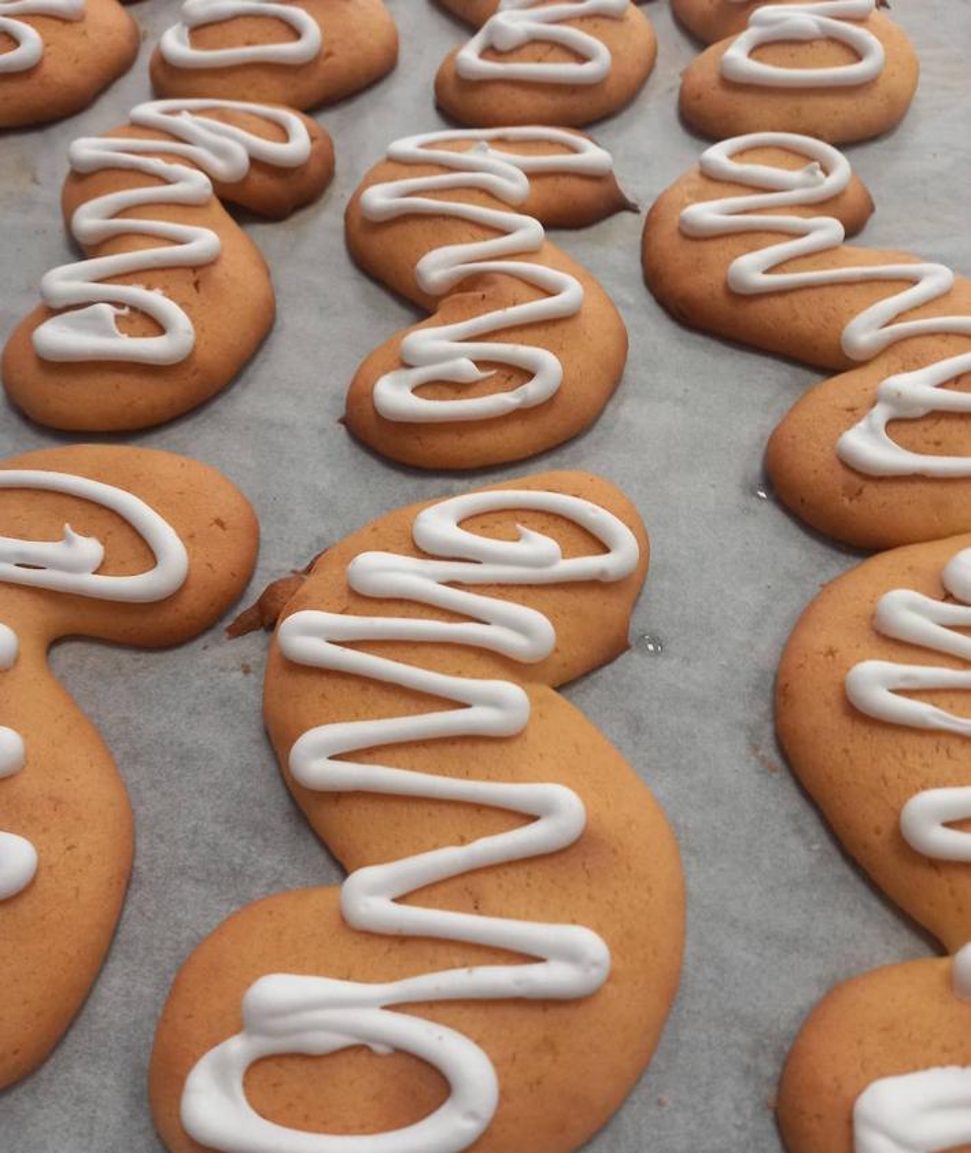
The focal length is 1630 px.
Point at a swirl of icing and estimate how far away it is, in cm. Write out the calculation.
Pixel: (479, 259)
Opposite edges: (460, 418), (498, 130)
Span in the image = √((498 - 460)² + (418 - 130)²) = 290 px
Physical span ≈ 8.2 cm
Depth = focal length · physical span / span in the image = 1630 · 8.2 / 290 = 46.1 cm
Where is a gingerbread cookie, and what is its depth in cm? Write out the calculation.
Pixel: (486, 295)
Opposite edges: (469, 468), (499, 130)
Span in the image = √((499 - 469)² + (468 - 130)²) = 339 px
Physical span ≈ 9.3 cm
Depth = focal length · physical span / span in the image = 1630 · 9.3 / 339 = 44.7 cm
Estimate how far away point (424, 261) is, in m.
0.459
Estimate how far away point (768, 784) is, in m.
0.388
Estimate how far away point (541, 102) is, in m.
0.511
